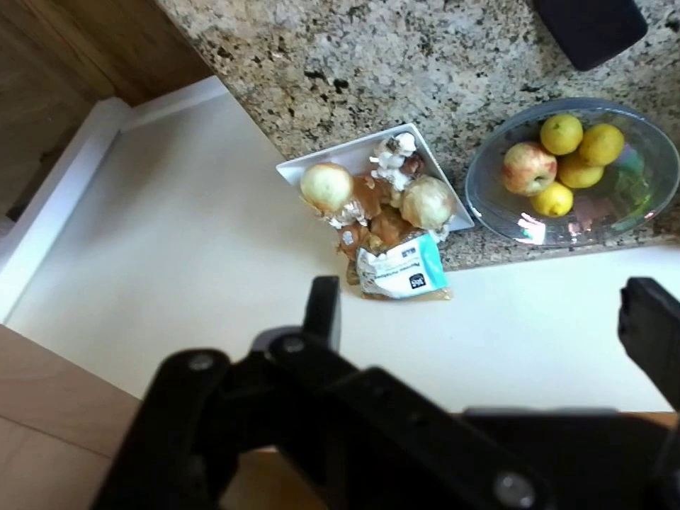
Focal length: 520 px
Estimate depth: point (x=300, y=62). Tell me briefly.
0.778 m, roughly.

Tell me the distance from the camera to point (x=63, y=294). Answer in a sentence.
It's about 1.707 m away.

Camera-to-point (x=547, y=171) range? Tell me briefly.
About 0.757 m from the camera.

Depth of point (x=543, y=248) from the viewer? Tell me briefly.
Somewhere near 0.883 m.

